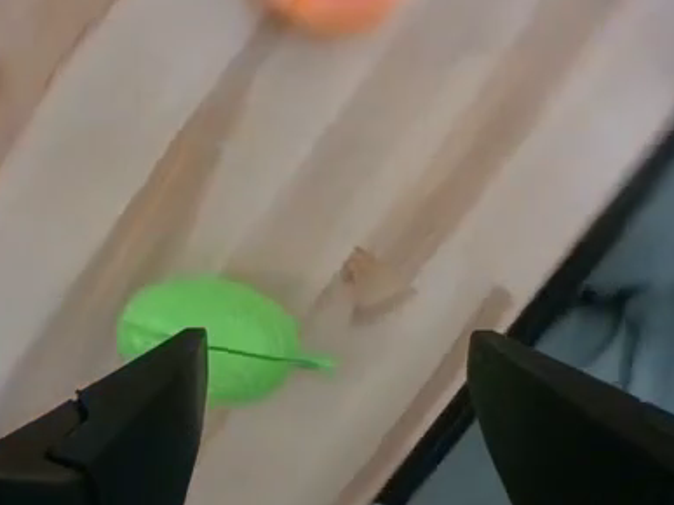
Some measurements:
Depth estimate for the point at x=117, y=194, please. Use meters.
About 0.210 meters from the camera.
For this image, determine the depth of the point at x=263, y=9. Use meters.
0.213 meters.
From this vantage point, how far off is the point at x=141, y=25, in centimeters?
19.7 centimeters from the camera.
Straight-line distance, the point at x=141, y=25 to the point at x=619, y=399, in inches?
Approximately 7.5 inches.
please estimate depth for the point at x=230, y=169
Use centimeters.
Roughly 22.5 centimeters from the viewpoint.
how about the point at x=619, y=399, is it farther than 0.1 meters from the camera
no
